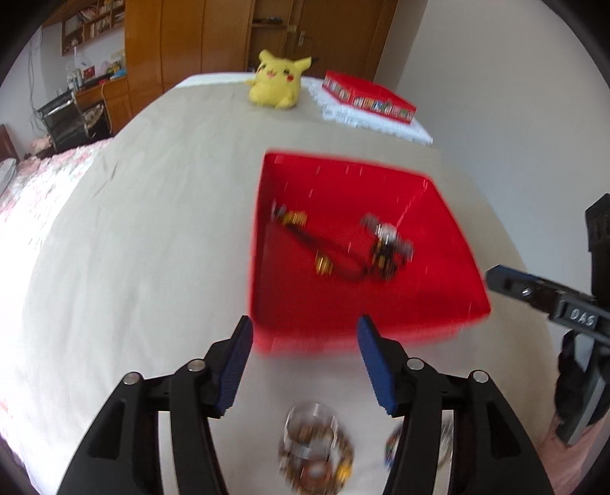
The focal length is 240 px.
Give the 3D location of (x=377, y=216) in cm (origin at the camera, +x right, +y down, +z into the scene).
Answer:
(10.6, -6.2, 33.0)

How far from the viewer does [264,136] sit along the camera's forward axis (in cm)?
41.1

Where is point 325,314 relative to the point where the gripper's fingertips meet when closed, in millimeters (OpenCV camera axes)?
(20, 22, 103)

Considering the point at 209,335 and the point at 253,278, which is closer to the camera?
the point at 253,278

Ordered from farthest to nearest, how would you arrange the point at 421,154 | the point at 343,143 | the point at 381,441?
the point at 421,154 → the point at 343,143 → the point at 381,441

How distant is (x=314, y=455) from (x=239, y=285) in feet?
0.602

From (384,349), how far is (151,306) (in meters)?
0.225

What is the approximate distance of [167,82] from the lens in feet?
4.254

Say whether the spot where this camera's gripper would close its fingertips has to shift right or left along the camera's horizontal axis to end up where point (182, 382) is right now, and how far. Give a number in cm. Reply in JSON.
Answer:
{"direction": "left", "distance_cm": 4.1}

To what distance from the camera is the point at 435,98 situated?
116.6 centimetres

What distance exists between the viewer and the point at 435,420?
0.045m

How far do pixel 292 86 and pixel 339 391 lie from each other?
60.5 cm

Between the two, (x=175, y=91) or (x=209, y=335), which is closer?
(x=209, y=335)

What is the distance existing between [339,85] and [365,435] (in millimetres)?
770

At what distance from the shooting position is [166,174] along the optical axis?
0.309 m

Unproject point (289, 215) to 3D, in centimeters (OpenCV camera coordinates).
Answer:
(-2.0, -5.6, 29.6)

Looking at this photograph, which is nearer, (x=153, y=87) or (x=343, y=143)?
(x=343, y=143)

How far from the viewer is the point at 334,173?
30.4 centimetres

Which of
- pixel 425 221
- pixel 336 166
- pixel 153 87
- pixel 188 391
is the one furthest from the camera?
pixel 153 87

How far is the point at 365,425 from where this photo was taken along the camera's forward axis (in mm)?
174

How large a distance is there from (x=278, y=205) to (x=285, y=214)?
25mm

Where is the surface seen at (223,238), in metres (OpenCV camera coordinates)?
(-0.096, -0.024, 0.262)

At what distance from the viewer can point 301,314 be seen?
22.9 cm

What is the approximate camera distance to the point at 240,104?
50.1 cm

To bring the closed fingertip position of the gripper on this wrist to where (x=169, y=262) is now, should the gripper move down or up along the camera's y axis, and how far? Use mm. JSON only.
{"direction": "up", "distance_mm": 31}

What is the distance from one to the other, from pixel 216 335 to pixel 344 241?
187 millimetres

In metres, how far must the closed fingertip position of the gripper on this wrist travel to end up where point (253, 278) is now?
0.060
